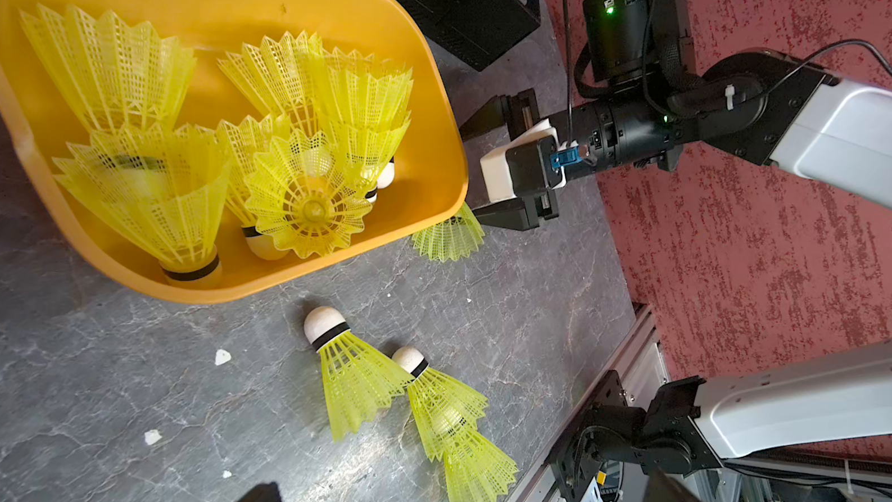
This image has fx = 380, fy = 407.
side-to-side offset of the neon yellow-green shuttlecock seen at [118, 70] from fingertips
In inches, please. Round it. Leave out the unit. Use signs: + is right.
-6

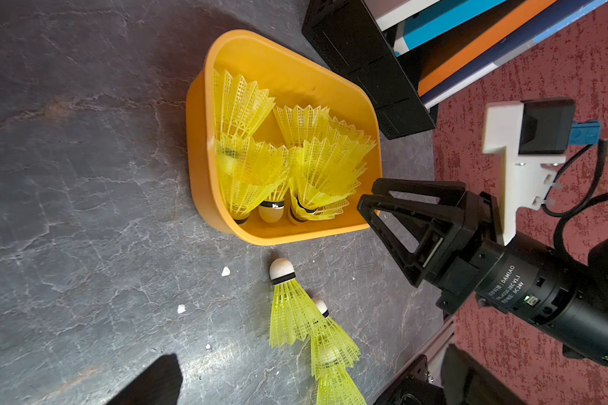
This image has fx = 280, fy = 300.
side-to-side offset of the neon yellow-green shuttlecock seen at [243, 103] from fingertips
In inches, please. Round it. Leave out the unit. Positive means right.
-2

